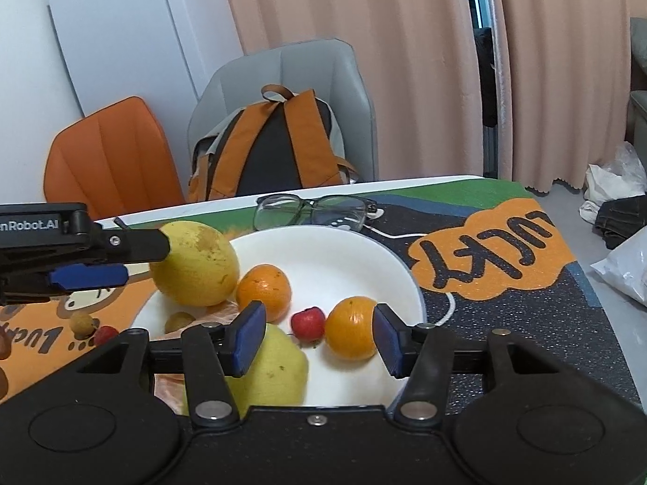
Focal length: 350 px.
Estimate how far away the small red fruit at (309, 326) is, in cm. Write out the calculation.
Physical size ≈ 2.1 cm
Edges: (303, 310), (315, 340)
Size in pixels = sqrt((315 - 303)^2 + (340 - 310)^2) = 32 px
Distance from the camera = focal length * physical size / size in pixels = 350 * 2.1 / 32 = 23.0 cm
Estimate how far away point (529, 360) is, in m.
0.07
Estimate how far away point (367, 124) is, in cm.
64.2
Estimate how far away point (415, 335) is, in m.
0.10
